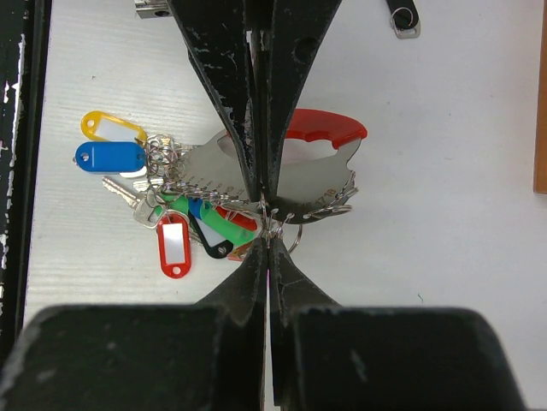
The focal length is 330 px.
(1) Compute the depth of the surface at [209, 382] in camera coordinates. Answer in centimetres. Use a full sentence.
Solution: From the lens, the surface at [209, 382] is about 3.2 centimetres away.
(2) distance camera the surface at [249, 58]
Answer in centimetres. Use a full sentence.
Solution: The surface at [249, 58] has a depth from the camera of 10.4 centimetres.
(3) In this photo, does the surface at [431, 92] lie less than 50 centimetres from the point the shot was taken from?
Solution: yes
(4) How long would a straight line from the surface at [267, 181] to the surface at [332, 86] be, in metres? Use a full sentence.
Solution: Taking depth into account, the surface at [267, 181] and the surface at [332, 86] are 0.162 metres apart.
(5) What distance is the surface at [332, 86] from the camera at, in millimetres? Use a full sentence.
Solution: The distance from the camera to the surface at [332, 86] is 273 millimetres.
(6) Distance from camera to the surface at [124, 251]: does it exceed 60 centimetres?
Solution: no
